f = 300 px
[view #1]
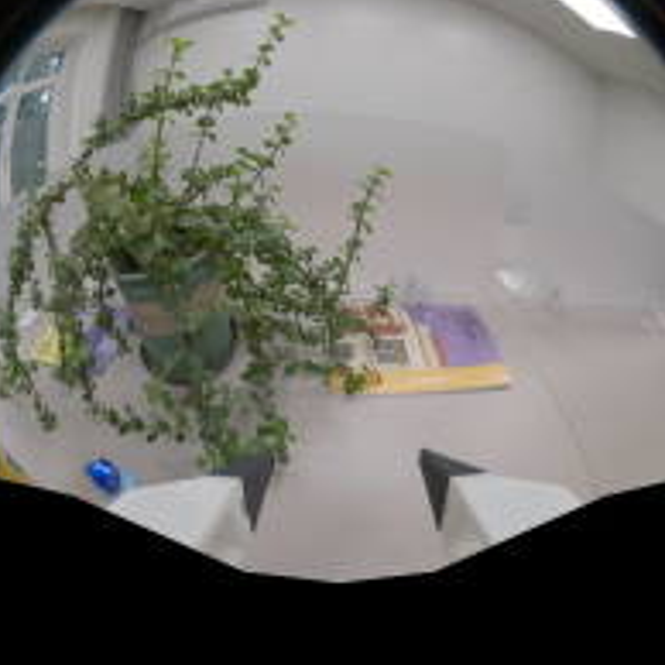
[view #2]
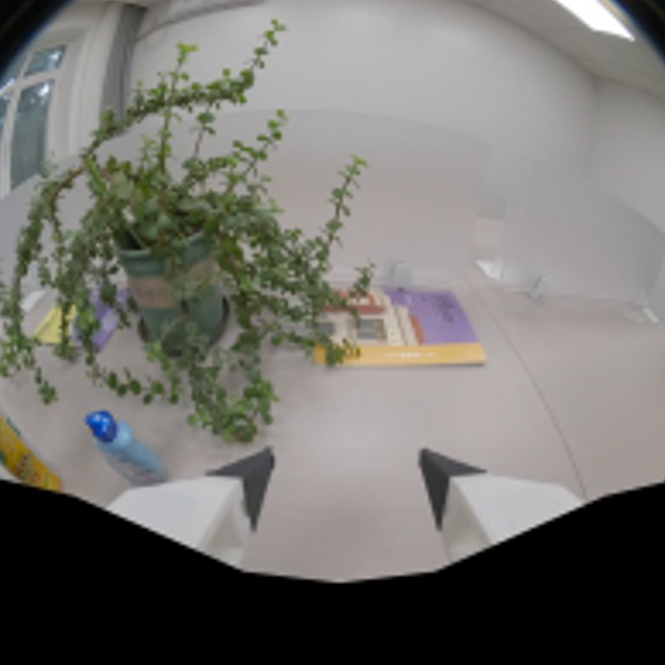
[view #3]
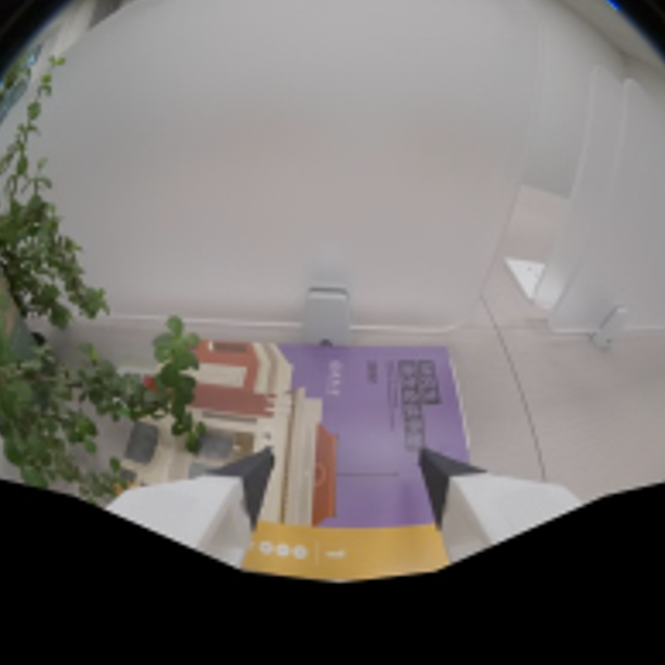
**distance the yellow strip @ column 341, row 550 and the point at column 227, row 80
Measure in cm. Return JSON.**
{"value_cm": 28.7}

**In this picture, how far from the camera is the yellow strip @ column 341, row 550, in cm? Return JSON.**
{"value_cm": 14.6}

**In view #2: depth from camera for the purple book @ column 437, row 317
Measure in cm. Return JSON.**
{"value_cm": 47.5}

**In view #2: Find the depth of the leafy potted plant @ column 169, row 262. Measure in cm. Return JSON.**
{"value_cm": 26.9}

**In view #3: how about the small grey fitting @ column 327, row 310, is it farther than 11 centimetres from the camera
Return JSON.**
{"value": true}

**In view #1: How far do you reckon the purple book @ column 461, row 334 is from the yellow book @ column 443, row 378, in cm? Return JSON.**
{"value_cm": 10.2}

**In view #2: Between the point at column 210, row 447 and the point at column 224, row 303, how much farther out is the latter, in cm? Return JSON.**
{"value_cm": 18.0}

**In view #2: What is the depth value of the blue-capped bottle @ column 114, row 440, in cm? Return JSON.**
{"value_cm": 18.8}

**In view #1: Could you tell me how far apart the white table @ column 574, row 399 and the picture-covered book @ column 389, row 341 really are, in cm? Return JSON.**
{"value_cm": 32.0}

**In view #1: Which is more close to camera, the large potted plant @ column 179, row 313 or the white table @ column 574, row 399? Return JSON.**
{"value": "large potted plant"}

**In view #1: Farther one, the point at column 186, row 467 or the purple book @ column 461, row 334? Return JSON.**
{"value": "purple book @ column 461, row 334"}

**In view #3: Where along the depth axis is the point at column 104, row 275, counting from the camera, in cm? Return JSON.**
{"value_cm": 22.1}

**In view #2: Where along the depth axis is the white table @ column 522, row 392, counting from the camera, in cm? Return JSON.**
{"value_cm": 36.8}

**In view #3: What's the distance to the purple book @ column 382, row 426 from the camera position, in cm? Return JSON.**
{"value_cm": 20.0}

